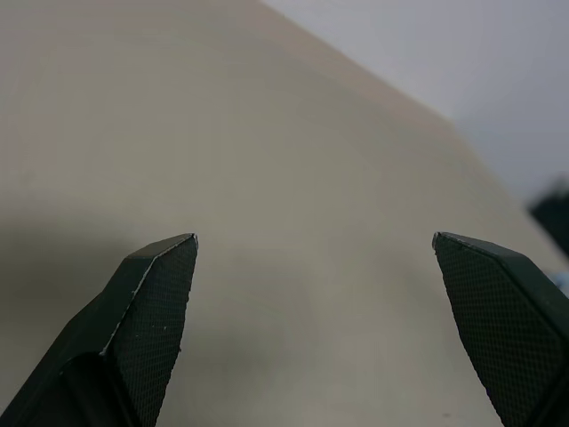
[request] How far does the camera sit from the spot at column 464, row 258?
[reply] 8.5 cm
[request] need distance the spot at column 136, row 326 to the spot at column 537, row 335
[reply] 7.3 cm
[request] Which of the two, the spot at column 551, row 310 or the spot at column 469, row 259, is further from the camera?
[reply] the spot at column 469, row 259
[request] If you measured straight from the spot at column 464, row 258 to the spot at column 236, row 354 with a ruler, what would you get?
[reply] 7.1 cm
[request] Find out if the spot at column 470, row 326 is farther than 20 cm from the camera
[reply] no
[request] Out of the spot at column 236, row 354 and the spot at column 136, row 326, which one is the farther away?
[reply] the spot at column 236, row 354
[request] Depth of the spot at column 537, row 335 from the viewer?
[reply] 6.2 cm
